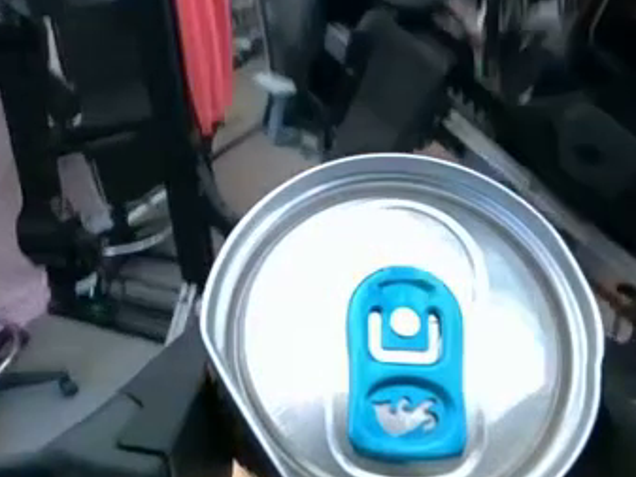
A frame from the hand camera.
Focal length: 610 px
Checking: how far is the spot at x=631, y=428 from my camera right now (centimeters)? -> It's about 7.2 centimeters away.
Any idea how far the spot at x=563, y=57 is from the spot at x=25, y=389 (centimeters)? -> roughly 224.2 centimeters
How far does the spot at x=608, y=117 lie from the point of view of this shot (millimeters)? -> I'd say 156 millimeters.
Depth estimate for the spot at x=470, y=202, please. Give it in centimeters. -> That's 8.8 centimeters.
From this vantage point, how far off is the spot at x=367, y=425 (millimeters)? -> It's about 76 millimeters away.
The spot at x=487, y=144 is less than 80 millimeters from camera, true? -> no
